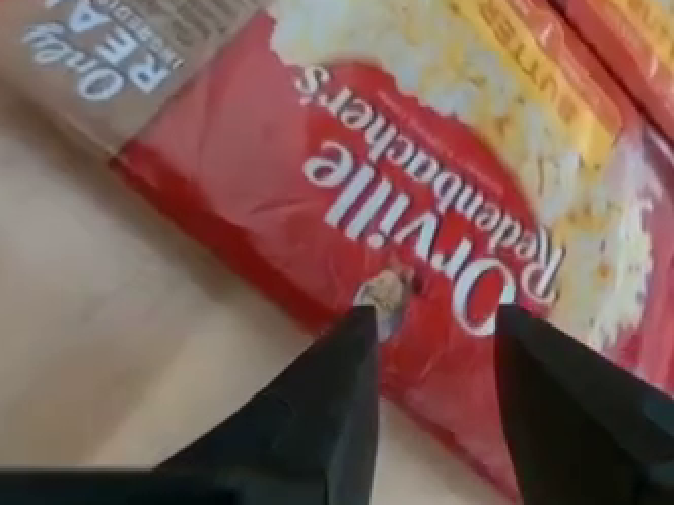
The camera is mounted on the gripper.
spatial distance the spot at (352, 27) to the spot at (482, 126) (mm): 34
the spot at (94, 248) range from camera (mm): 111
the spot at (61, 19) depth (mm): 101
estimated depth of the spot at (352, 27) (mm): 123
